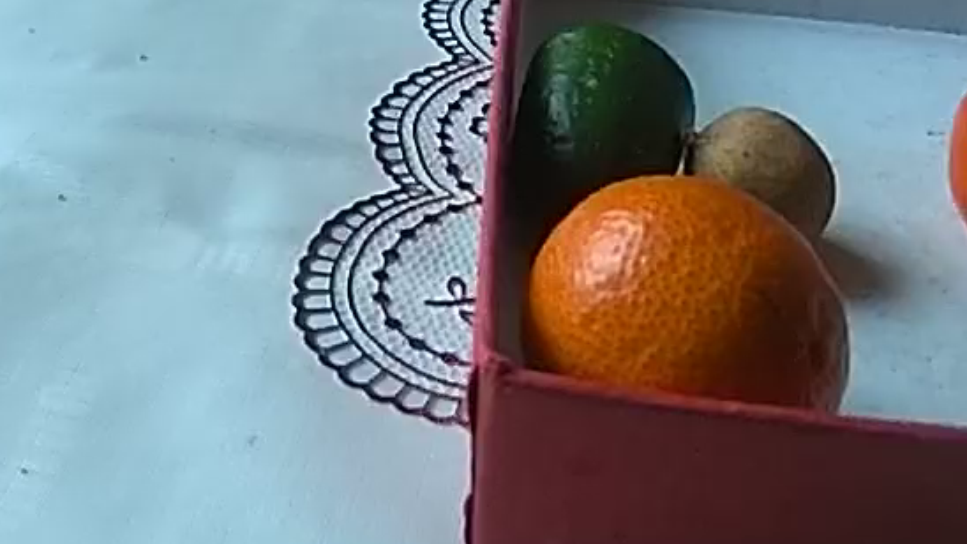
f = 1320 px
1. From which side should air be blown at the orange located at <680, 288> to move it toward the photo's middle, right or left? Format: JSON
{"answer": "right"}
2. Is a right pan the correct fix for the orange located at <680, 288> being off-centre? Format: JSON
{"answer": "yes"}
